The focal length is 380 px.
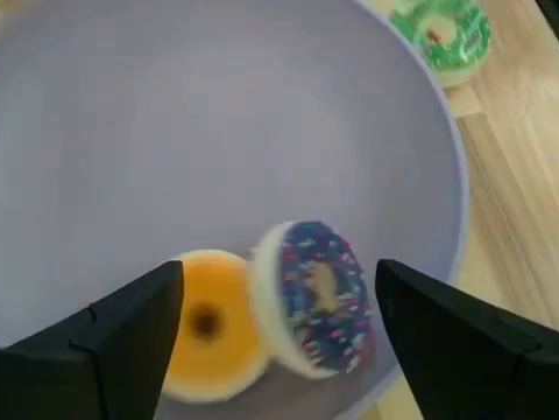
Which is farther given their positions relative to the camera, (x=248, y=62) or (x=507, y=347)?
(x=248, y=62)

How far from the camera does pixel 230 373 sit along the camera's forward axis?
0.371 ft

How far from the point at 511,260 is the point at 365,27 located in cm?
11.0

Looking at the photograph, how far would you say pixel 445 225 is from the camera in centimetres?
13.3

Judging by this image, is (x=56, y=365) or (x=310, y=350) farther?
(x=310, y=350)

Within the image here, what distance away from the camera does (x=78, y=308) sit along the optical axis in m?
0.131

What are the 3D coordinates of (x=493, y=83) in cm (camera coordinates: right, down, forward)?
(9.9, -5.9, 18.4)

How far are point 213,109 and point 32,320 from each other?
10.8 cm

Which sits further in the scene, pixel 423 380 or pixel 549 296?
pixel 549 296

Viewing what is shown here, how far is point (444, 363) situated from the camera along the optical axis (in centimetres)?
7.9

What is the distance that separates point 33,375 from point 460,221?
0.417 feet

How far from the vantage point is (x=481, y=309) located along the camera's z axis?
3.02 inches

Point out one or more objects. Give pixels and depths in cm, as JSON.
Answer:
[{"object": "lavender plate", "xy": [107, 140], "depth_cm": 15.5}]

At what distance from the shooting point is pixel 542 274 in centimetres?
15.5

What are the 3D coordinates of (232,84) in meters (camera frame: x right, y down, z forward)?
(-0.021, -0.055, 0.165)

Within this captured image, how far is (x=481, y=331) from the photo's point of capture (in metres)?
0.068

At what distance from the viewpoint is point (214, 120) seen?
0.161 m

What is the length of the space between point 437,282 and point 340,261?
0.034m
